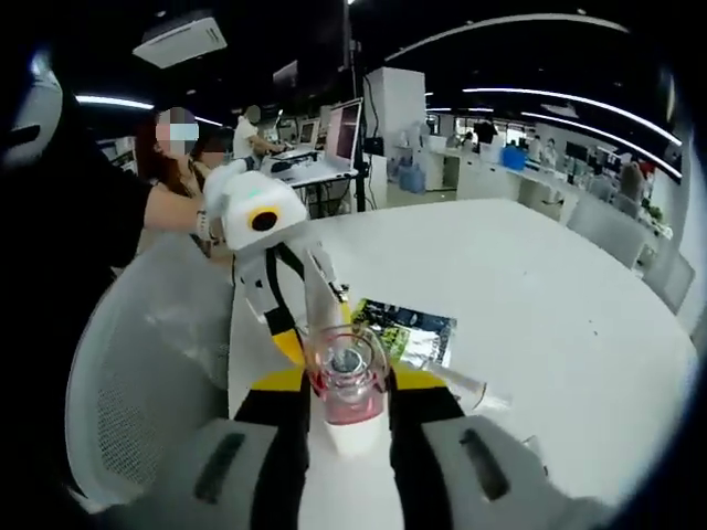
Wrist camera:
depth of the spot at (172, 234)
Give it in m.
0.319 m

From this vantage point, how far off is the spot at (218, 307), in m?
0.372 m

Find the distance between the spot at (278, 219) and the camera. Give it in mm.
187 mm

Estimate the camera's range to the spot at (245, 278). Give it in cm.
20.2 cm

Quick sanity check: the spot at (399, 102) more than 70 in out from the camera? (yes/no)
yes

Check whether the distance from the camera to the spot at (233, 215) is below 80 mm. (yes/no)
no

